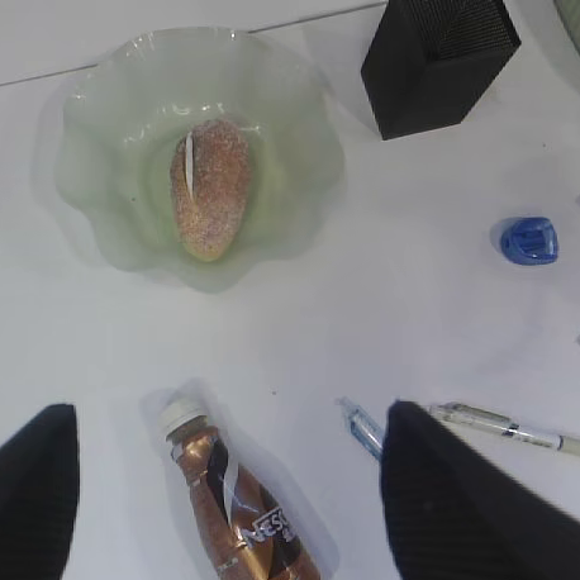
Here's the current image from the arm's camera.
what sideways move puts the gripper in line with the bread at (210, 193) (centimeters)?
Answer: Left: 1.0 centimeters.
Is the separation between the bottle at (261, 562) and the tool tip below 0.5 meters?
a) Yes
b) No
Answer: a
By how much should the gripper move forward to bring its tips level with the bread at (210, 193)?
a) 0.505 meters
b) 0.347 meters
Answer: b
